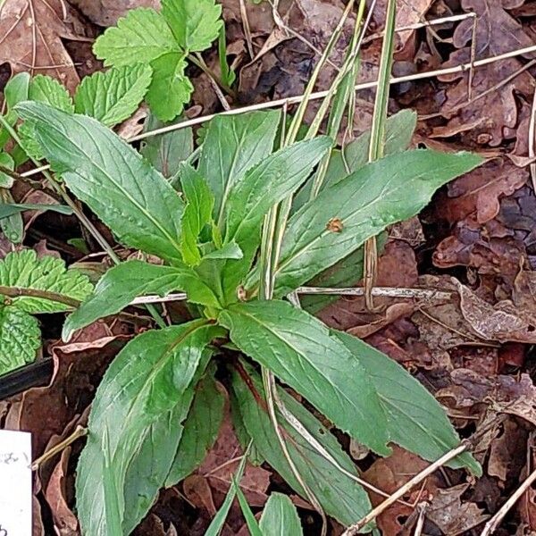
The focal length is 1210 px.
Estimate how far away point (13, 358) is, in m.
0.574
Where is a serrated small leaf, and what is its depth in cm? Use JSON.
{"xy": [137, 418], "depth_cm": 50.2}
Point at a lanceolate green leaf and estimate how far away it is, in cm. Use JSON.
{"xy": [363, 210], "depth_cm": 52.2}
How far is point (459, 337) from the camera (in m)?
0.599
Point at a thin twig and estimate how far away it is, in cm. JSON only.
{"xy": [382, 292], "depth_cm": 58.4}
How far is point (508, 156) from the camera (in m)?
0.610
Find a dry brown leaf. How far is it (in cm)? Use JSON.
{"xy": [65, 389], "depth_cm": 58.5}
